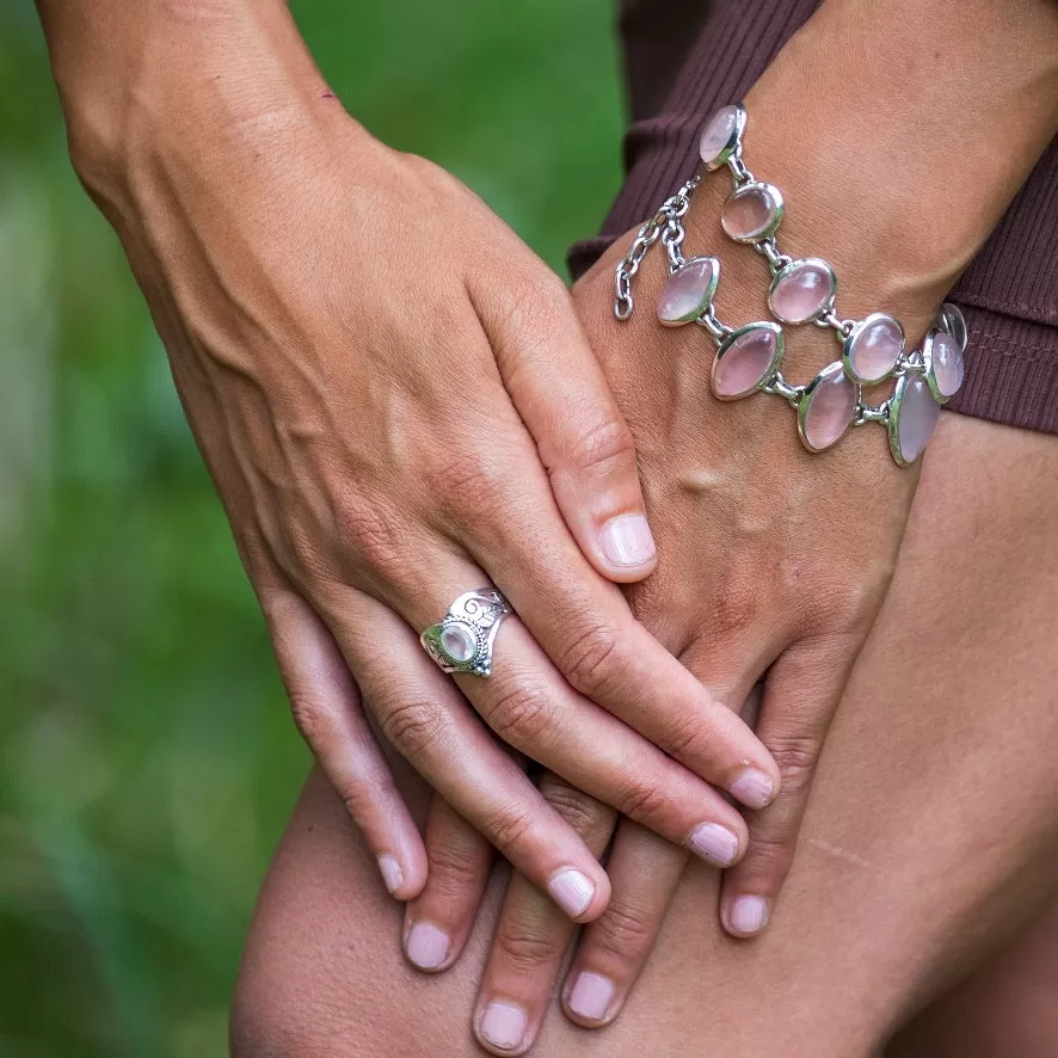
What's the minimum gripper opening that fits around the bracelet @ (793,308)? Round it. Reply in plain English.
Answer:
Around 3 centimetres across.
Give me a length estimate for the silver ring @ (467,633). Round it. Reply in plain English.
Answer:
About 2 centimetres, I think.
